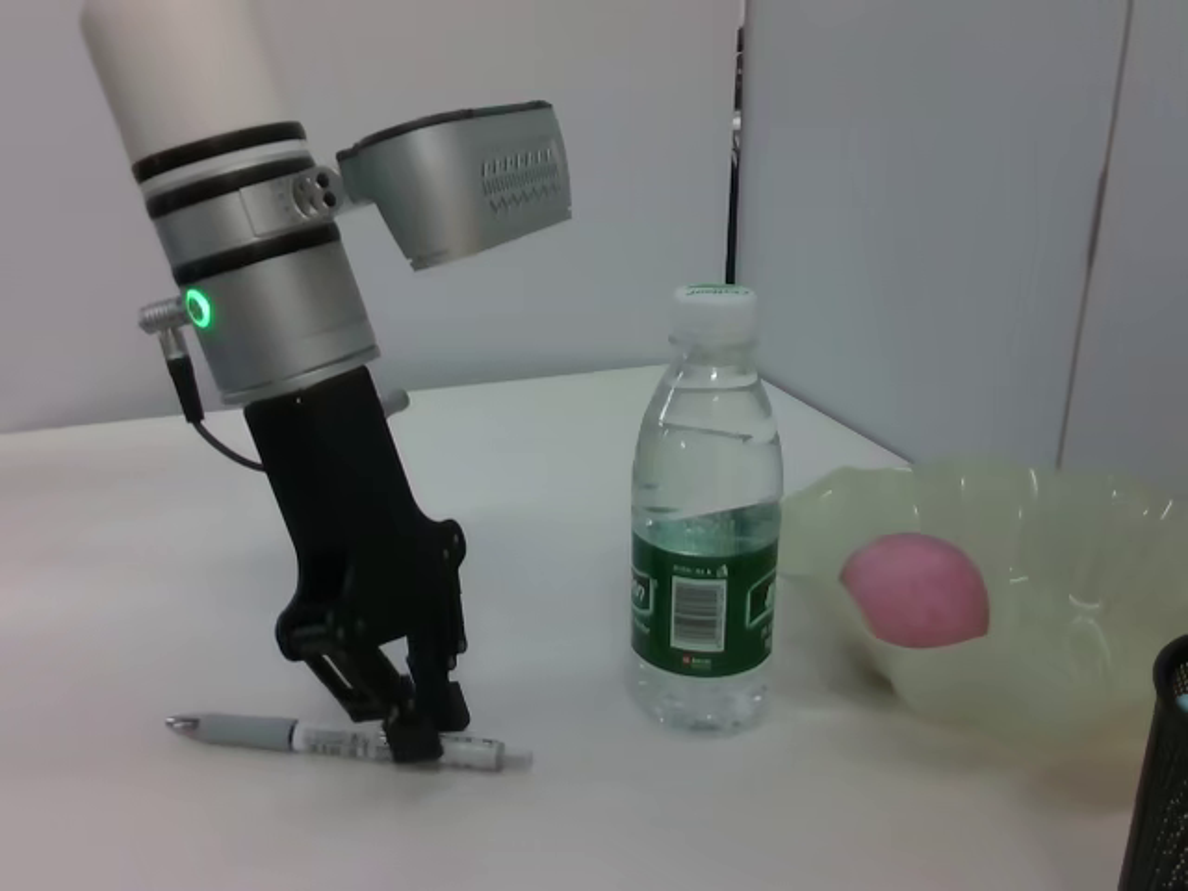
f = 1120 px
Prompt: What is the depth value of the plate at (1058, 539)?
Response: 0.571 m

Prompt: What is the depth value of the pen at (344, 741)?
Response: 0.448 m

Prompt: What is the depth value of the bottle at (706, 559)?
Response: 0.432 m

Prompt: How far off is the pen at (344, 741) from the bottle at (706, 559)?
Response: 0.161 m

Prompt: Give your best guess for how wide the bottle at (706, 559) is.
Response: 0.058 m

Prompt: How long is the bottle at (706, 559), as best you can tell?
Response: 0.182 m

